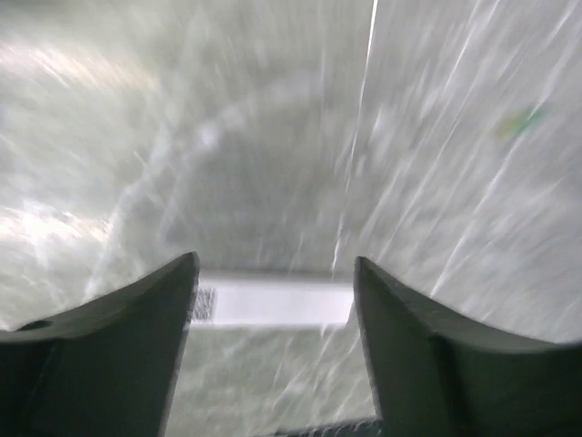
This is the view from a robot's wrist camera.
How far is pixel x=269, y=98 from me, looking through this camera?
Answer:
253 mm
Out of pixel x=258, y=50 and pixel x=489, y=294, which is closer in?
Answer:
Pixel x=258, y=50
Relative to the camera, is pixel x=33, y=401 farther off than pixel x=294, y=152? Reply YES or NO.
Answer:
NO
Tell me if pixel x=192, y=194 is farther away than pixel x=423, y=226. Reply YES or NO.
Answer:
NO
